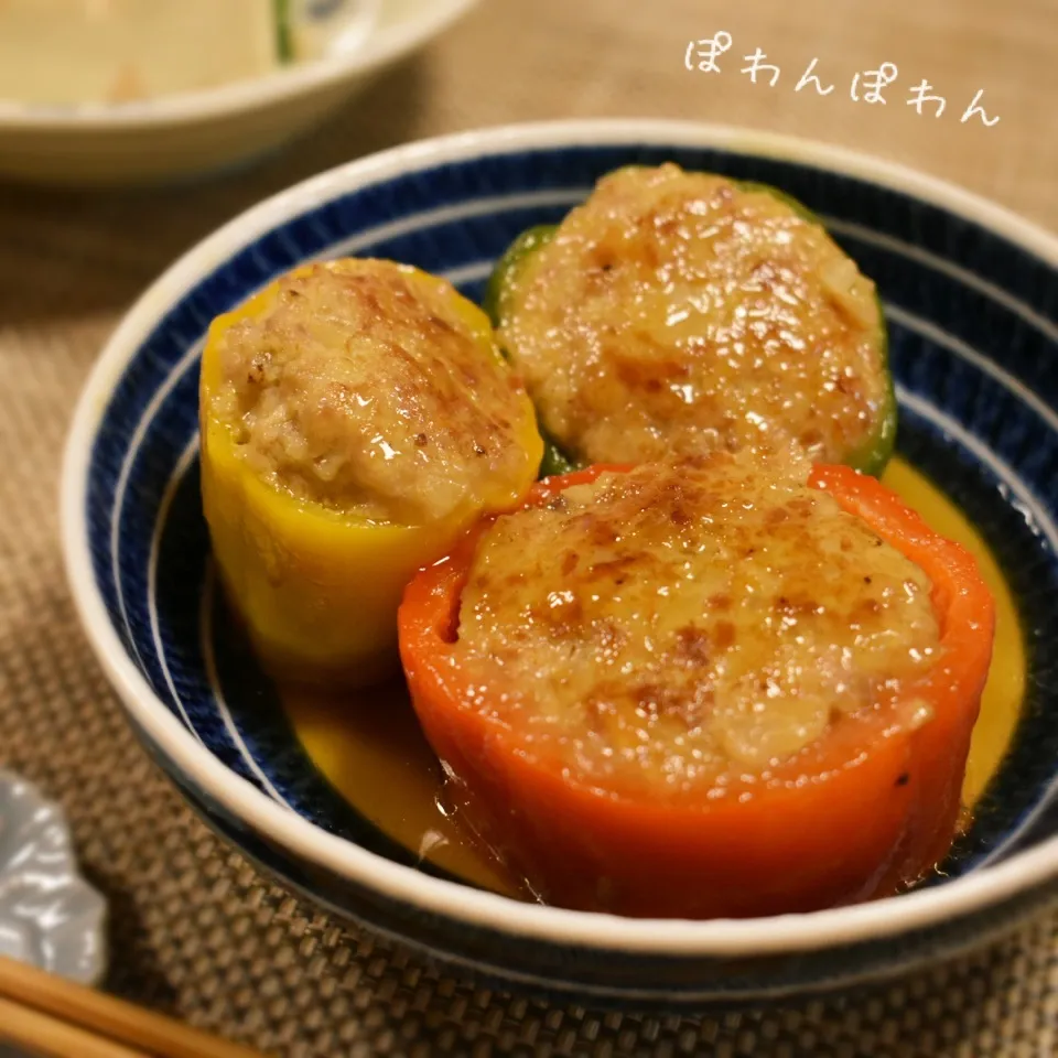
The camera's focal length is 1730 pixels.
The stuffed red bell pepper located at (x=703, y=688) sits 218 millimetres from the camera.
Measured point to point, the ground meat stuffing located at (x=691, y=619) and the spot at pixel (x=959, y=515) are 80 millimetres apart.
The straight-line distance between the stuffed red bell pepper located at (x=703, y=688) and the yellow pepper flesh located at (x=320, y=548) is 57 millimetres.
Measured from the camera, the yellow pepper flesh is 238 millimetres away.
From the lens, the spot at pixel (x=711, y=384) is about 265 millimetres away.
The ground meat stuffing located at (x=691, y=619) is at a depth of 224 millimetres.
